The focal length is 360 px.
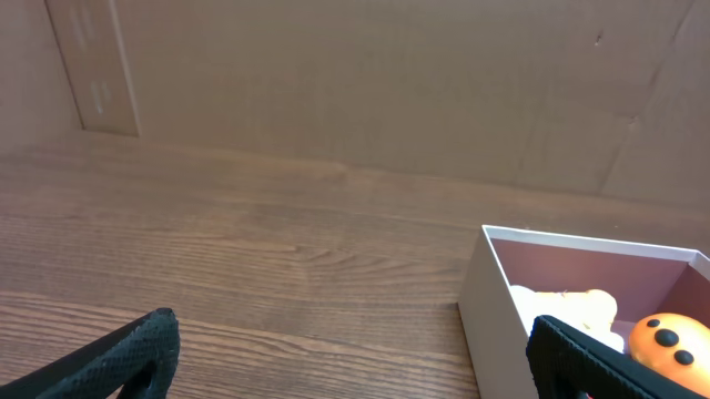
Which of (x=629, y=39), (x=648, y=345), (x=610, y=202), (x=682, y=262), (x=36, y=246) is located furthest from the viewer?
(x=610, y=202)

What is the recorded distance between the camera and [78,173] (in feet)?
1.65

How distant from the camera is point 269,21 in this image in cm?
52.7

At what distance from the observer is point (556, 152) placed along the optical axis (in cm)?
58.4

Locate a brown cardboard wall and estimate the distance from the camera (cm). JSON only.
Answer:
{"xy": [355, 77], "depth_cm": 55.4}

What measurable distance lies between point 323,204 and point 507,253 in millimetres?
259

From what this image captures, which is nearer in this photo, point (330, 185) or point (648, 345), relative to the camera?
point (648, 345)

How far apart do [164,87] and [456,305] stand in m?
0.56

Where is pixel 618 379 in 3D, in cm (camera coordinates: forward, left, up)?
(6.4, -4.7, -3.2)

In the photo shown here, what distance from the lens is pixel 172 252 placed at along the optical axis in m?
0.38

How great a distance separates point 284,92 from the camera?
57.6cm

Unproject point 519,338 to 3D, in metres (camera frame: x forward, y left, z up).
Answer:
(0.222, -0.101, -0.086)

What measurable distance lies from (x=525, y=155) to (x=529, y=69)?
0.14 m

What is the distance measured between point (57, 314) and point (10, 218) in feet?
0.61

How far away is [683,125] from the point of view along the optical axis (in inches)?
21.51

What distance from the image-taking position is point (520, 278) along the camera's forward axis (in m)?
0.33

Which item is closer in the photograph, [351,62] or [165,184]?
[165,184]

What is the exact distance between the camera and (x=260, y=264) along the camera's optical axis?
37.5 centimetres
